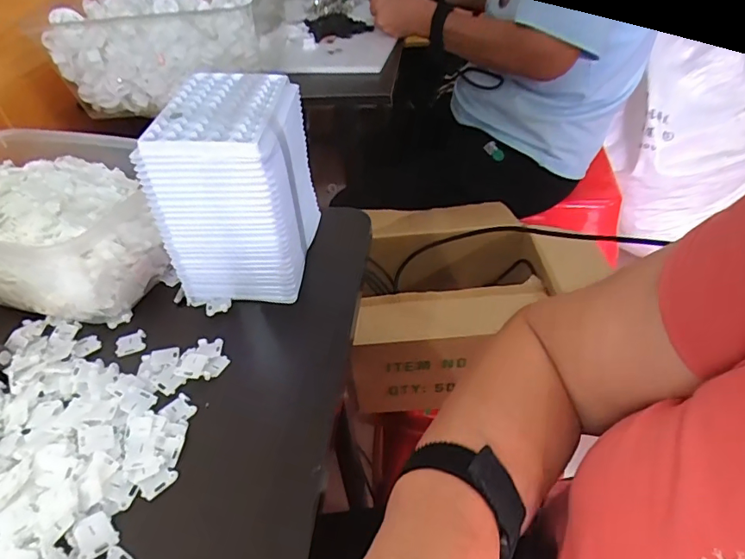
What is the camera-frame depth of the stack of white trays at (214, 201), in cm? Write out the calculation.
Edges: (224, 72), (224, 300)
Actual size parallel to the image plane ~ 19.5 cm
Size in the image = 300 - 72 = 228 px
Focal length ~ 490 px
Distance from the camera = focal length * actual size / size in the image = 490 * 19.5 / 228 = 41.9 cm
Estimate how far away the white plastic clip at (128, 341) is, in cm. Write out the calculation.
Edges: (115, 349), (145, 337)
Actual size parallel to the image plane ~ 2.6 cm
Size in the image = sqrt((145 - 115)**2 + (349 - 337)**2) = 32 px
Distance from the camera = focal length * actual size / size in the image = 490 * 2.6 / 32 = 39.8 cm
